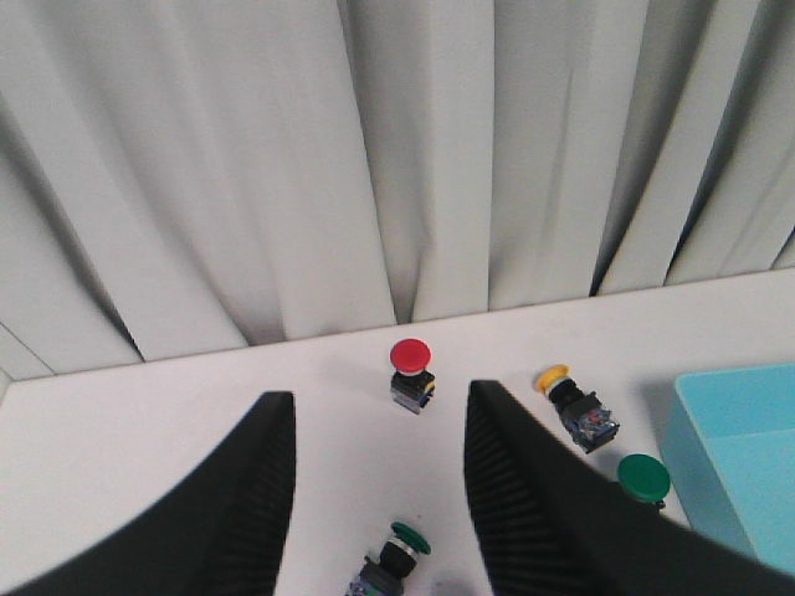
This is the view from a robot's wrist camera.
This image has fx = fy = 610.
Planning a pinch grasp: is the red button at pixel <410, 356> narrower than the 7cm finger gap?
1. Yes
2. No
1
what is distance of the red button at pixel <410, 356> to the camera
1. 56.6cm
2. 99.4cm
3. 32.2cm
1
